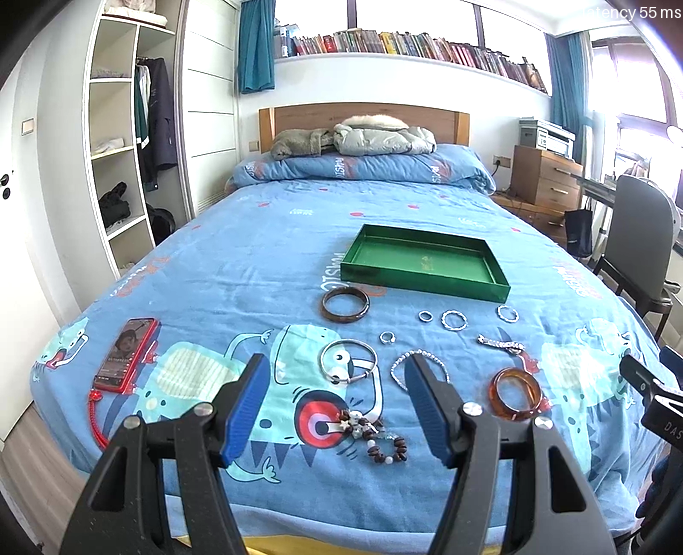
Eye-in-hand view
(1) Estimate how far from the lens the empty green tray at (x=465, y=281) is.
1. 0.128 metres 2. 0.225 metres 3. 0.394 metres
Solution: 3.
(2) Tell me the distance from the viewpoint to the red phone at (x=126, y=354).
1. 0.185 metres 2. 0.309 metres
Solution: 2.
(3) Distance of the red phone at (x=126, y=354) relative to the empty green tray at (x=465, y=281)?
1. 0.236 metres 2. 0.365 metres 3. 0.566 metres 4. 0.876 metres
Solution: 3.
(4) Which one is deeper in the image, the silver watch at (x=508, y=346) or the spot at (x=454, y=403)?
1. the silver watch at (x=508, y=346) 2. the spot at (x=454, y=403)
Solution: 1.
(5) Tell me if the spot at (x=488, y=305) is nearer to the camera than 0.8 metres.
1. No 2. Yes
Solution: 2.
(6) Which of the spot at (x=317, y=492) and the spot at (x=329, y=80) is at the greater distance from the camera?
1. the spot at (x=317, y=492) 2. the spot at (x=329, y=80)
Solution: 2.
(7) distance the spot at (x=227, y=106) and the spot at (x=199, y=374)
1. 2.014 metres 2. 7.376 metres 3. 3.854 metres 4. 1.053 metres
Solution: 1.
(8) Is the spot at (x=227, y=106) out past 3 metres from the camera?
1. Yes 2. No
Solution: 2.
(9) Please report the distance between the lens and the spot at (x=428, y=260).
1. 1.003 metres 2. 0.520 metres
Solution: 2.
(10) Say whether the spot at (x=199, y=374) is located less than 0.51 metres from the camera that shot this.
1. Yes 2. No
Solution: 1.
